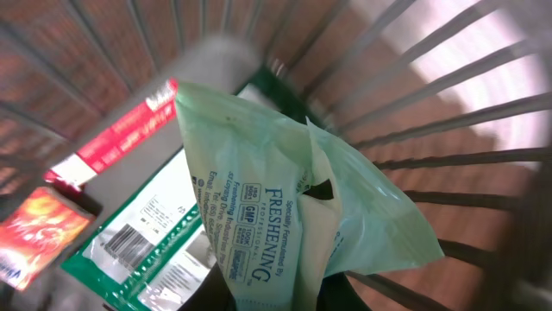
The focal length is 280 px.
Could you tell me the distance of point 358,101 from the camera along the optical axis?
0.294m

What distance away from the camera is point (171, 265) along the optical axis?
28.6cm

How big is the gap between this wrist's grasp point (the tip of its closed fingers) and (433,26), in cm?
19.2

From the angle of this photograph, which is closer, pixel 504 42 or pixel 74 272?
pixel 504 42

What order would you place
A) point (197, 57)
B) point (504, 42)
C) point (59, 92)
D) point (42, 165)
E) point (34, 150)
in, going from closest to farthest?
1. point (504, 42)
2. point (59, 92)
3. point (34, 150)
4. point (42, 165)
5. point (197, 57)

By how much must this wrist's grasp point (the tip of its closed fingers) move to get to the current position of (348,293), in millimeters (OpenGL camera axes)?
(16, 4, 35)

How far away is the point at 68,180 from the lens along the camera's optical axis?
0.269m

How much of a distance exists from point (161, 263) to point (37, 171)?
142mm

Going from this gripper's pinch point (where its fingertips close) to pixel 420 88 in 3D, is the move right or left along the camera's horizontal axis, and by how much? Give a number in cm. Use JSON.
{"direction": "right", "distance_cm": 12.1}

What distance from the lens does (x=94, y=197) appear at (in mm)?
280

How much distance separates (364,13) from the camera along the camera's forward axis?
0.720 feet

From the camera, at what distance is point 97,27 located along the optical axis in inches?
7.43

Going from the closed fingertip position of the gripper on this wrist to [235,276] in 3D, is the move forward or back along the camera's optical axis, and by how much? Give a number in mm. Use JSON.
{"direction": "back", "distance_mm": 33}

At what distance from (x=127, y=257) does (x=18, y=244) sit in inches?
3.34

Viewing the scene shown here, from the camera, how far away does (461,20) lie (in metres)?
0.179

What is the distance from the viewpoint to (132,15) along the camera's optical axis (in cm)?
20.8

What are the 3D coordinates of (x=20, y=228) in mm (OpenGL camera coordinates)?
(-220, -62, -236)

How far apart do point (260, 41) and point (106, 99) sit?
0.173 m

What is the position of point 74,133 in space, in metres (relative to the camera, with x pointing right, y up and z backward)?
(-0.190, 0.021, -0.258)

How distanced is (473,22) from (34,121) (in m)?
0.311

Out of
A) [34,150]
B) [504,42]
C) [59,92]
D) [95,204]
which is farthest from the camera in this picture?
[95,204]

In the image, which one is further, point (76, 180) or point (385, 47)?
point (76, 180)

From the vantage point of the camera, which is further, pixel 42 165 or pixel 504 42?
pixel 42 165

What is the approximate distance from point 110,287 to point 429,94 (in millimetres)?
342

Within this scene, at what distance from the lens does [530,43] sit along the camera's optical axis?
16.4 centimetres

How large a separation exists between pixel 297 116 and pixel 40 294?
0.315m

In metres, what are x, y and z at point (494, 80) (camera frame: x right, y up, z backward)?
(0.148, 0.051, -0.189)
